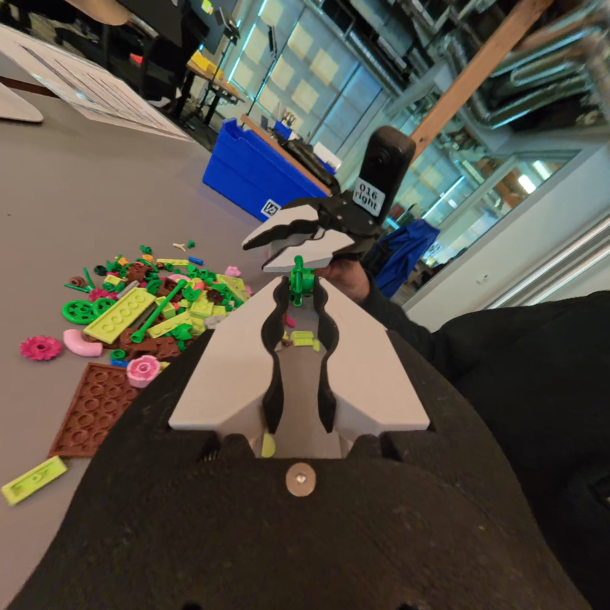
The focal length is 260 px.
i need the depth for the surface at column 404, row 25
[cm] Answer: approx. 377 centimeters
i need the depth for the magenta flower disc at pixel column 40, row 347
[cm] Answer: approx. 13 centimeters
i need the depth for the brown studded plate at pixel column 92, row 409
[cm] Answer: approx. 13 centimeters
i need the depth for the grey worktop at pixel column 99, row 198
[cm] Answer: approx. 25 centimeters
i need the depth for the surface at column 27, row 221
[cm] Answer: approx. 18 centimeters
